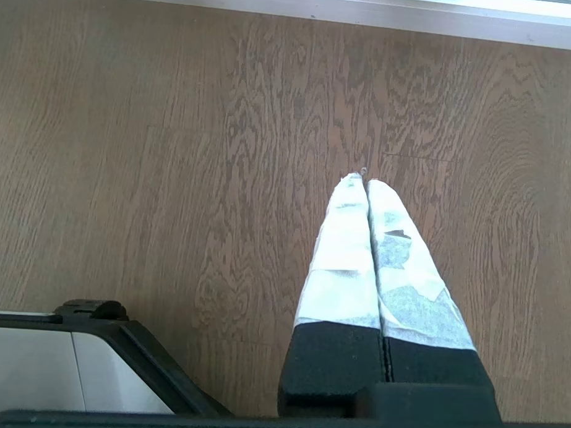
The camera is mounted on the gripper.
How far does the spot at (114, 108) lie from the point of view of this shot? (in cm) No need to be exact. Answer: 72 centimetres.
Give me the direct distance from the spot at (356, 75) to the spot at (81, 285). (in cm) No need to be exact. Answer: 58 centimetres.
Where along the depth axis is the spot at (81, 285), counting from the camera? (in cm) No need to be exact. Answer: 69 centimetres.
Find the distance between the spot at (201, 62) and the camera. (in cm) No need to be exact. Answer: 72 centimetres.
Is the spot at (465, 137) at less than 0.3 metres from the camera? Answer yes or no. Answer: No.
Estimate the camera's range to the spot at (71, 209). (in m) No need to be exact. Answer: 0.71 metres.
